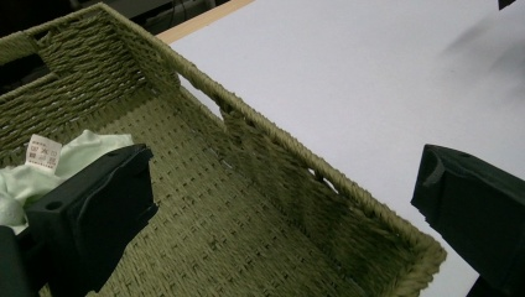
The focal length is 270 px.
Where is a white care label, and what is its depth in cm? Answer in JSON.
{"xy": [42, 154], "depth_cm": 19.7}
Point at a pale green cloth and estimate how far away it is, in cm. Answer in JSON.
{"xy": [26, 182], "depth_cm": 18.6}
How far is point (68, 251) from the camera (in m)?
0.060
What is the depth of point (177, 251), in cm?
22.2
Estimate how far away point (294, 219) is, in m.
0.221
